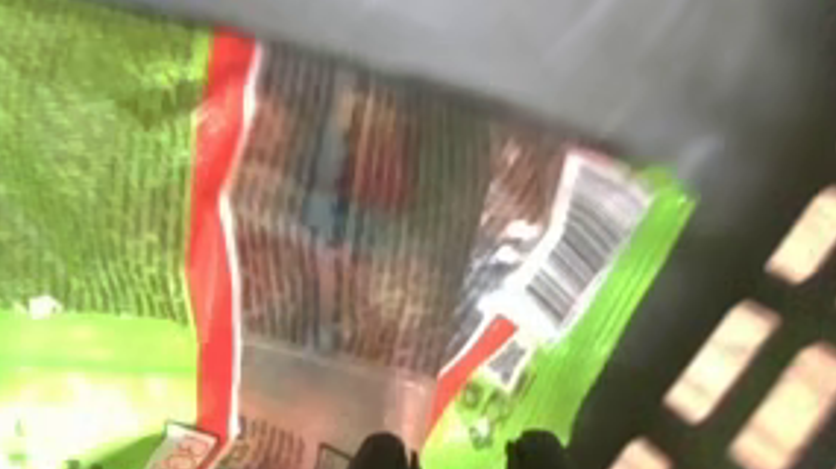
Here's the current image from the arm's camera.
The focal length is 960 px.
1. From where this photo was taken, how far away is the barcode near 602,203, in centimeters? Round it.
It's about 17 centimeters away.
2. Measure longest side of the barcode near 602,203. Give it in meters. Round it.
0.03 meters end to end.
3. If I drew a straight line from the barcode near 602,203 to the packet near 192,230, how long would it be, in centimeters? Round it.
Around 7 centimeters, point to point.
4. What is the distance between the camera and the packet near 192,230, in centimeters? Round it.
About 17 centimeters from the camera.
